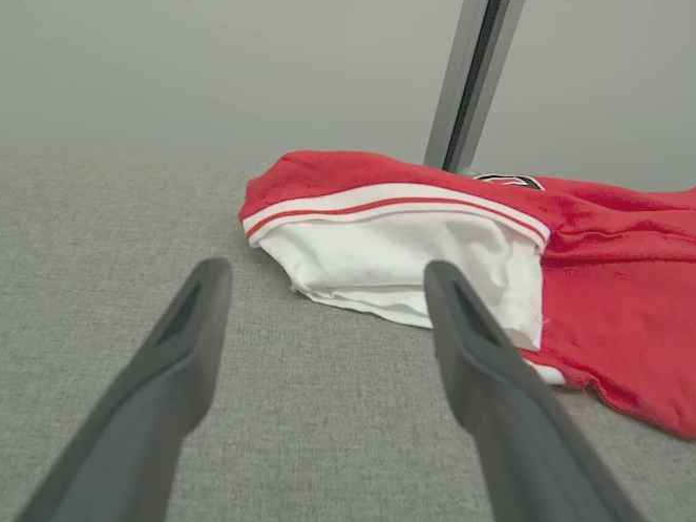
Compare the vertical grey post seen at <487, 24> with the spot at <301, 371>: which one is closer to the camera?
spot at <301, 371>

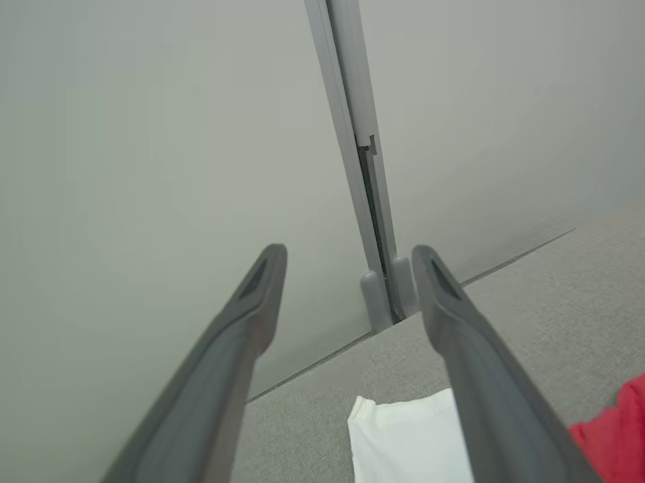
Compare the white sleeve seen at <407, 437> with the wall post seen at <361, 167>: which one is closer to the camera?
white sleeve

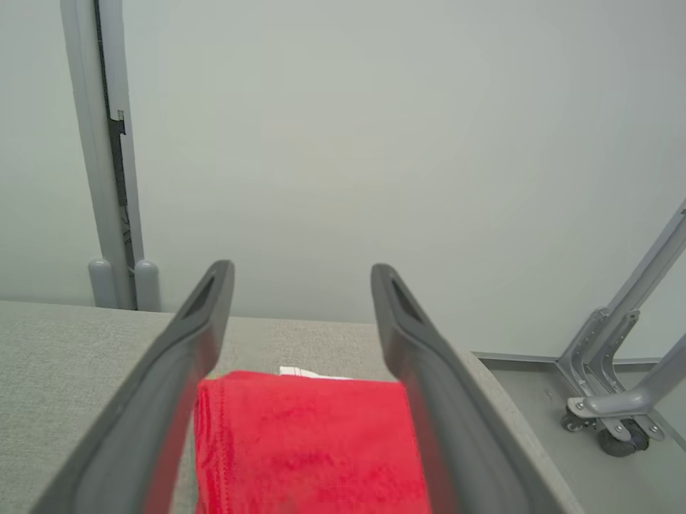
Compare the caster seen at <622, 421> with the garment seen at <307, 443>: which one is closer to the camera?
garment

